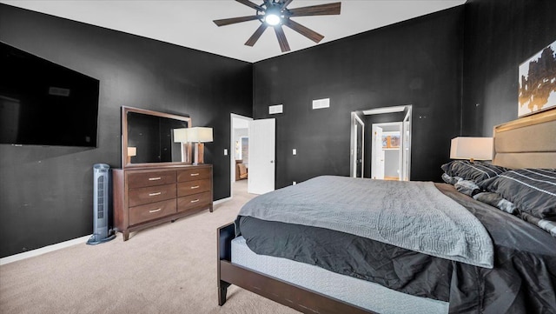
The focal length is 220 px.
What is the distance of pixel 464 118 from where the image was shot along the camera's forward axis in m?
3.30

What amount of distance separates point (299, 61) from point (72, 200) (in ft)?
14.8

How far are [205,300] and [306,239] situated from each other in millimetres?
984

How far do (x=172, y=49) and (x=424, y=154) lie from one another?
15.2ft

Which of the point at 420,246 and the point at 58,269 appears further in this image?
the point at 58,269

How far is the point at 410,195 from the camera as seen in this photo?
5.77ft

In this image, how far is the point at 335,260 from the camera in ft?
3.92

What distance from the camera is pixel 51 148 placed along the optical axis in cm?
242

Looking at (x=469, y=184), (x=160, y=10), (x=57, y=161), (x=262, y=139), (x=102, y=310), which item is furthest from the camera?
(x=262, y=139)

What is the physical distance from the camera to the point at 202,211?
3.86 metres

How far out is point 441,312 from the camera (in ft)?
3.26

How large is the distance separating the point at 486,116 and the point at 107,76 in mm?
4904

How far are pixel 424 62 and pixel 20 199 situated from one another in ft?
18.6

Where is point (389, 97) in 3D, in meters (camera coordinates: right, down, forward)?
(2.01, -1.06, 3.88)

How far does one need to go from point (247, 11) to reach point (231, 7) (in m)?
0.26

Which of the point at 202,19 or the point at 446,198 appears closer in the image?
the point at 446,198

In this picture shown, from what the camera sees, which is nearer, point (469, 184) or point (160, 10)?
point (469, 184)

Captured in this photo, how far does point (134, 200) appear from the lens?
273cm

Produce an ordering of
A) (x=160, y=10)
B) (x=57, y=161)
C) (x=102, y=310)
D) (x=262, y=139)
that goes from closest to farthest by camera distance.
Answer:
1. (x=102, y=310)
2. (x=57, y=161)
3. (x=160, y=10)
4. (x=262, y=139)

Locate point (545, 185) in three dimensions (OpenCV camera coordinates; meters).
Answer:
(1.34, 0.14, 1.08)

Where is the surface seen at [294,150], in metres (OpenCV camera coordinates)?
(0.38, -0.14, 4.88)

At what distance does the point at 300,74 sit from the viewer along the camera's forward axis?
4766mm

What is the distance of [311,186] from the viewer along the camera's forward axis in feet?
6.98
